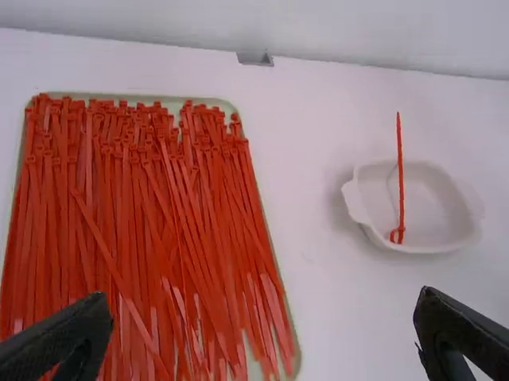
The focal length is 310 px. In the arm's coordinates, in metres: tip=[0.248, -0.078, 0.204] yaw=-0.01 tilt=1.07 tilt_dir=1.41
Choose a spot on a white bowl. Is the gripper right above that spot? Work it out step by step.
White bowl: at (351, 197)
Where the gripper would land: (194, 369)
Gap right in the image: about 0.171 m
Gap up in the image: about 0.193 m
Image right, in the arm's axes = (cos(yaw), sin(yaw)) = (cos(-0.01), sin(-0.01)) = (1.000, -0.010)
Image up, in the arm's axes = (-sin(yaw), cos(yaw)) = (0.010, 1.000)
Move = gap right * image right + gap up * image up = 0.171 * (1.000, -0.010) + 0.193 * (0.010, 1.000) = (0.173, 0.191) m
Target = tip + move = (0.248, -0.078) + (0.173, 0.191) = (0.421, 0.113) m
Length of the move = sqrt(0.173^2 + 0.191^2) = 0.258 m
Lined up (within 0.02 m)? 0.258 >= 0.02, so no
